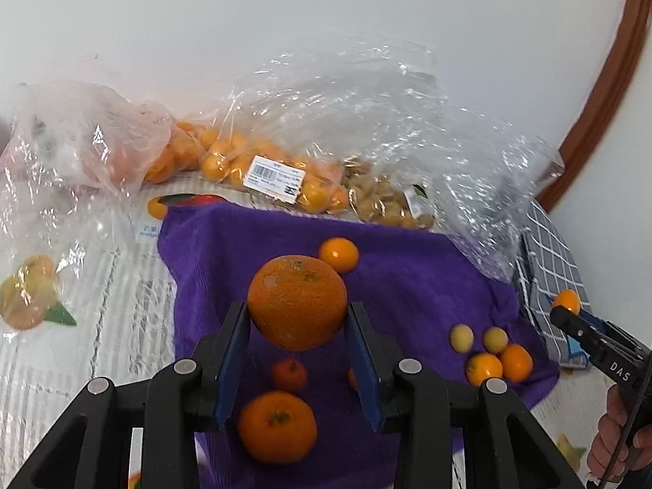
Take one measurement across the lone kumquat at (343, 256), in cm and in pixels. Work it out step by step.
Physical span ≈ 3.5 cm
Endpoints: (324, 241), (356, 266)
Span in pixels = √((356 - 324)² + (266 - 241)²) = 41 px
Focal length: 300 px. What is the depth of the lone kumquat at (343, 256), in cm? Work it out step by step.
Distance from the camera = focal length · physical span / span in pixels = 300 · 3.5 / 41 = 25.6 cm
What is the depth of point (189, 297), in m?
0.17
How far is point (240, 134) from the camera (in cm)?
31.0
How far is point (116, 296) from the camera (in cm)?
18.2
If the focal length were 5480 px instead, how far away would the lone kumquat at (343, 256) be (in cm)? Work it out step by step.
Distance from the camera = focal length · physical span / span in pixels = 5480 · 3.5 / 41 = 467.8 cm
